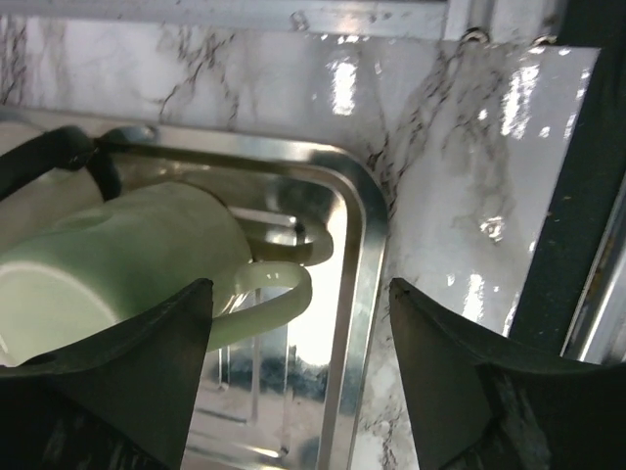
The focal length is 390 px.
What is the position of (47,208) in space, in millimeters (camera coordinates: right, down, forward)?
(-128, -14, 181)

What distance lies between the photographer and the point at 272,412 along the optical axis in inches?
9.90

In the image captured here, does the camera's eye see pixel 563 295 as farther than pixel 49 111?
No

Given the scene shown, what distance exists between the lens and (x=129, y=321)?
101 mm

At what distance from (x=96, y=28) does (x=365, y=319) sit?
0.655ft

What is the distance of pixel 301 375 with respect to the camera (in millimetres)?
235

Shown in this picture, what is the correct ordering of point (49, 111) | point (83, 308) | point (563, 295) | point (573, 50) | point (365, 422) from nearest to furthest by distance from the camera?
point (83, 308), point (573, 50), point (563, 295), point (49, 111), point (365, 422)

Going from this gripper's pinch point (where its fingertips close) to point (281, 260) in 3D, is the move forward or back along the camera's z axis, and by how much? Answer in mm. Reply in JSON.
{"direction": "forward", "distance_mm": 61}

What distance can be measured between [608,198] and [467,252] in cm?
6.5

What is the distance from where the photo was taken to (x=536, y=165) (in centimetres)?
16.6

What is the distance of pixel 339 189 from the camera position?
0.608 ft

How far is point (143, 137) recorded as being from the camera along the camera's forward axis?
0.192 metres

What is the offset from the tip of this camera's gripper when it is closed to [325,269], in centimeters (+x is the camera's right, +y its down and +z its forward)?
(1.1, -0.2, 5.7)

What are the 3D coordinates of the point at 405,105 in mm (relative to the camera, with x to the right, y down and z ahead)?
(40, -58, 169)

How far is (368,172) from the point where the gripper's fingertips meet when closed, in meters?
0.061

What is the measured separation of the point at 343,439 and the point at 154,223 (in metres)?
0.176

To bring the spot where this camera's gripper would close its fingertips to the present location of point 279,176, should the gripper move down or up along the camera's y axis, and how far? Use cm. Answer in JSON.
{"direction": "up", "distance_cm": 5.0}

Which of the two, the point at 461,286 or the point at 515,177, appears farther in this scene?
the point at 461,286

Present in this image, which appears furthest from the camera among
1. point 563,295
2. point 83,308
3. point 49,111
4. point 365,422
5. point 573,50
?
point 365,422

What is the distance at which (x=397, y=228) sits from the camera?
189 mm

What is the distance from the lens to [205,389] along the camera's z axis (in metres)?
0.258

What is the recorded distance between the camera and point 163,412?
0.101 meters

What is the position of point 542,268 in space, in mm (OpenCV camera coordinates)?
(110, 15, 184)

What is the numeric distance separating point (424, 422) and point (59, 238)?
0.130 meters
